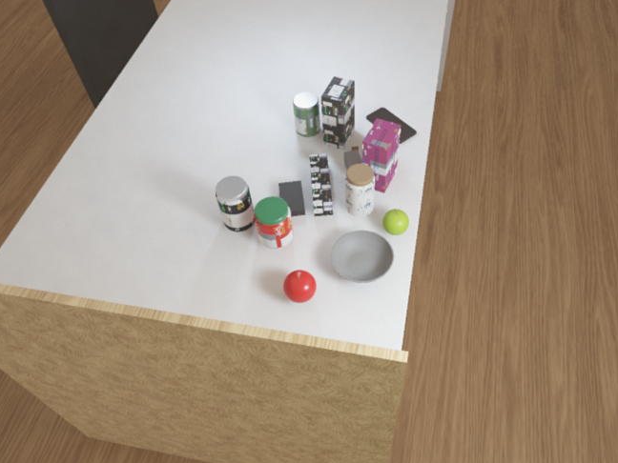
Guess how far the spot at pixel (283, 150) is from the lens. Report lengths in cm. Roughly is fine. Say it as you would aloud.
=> One hundred fifty-seven centimetres
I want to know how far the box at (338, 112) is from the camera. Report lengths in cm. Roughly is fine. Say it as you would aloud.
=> One hundred forty-five centimetres
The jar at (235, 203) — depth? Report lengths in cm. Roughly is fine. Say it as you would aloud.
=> One hundred thirty centimetres
